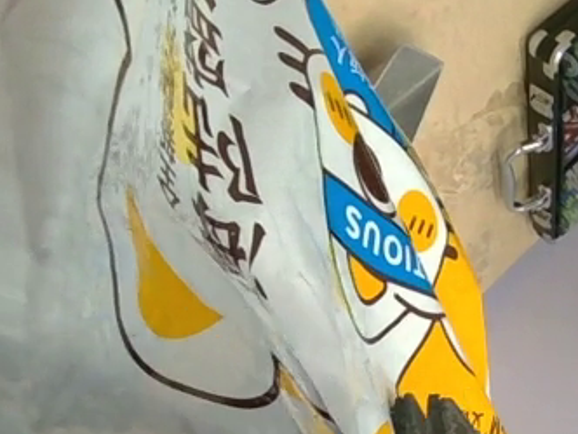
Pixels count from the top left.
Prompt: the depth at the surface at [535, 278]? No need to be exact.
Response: The surface at [535, 278] sits about 86 centimeters away.

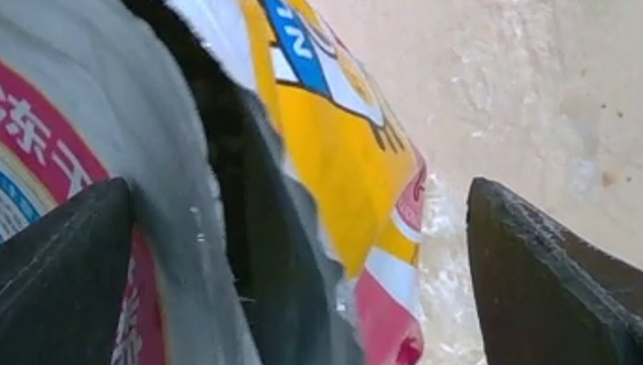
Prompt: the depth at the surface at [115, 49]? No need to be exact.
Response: The surface at [115, 49] sits about 13 centimeters away.

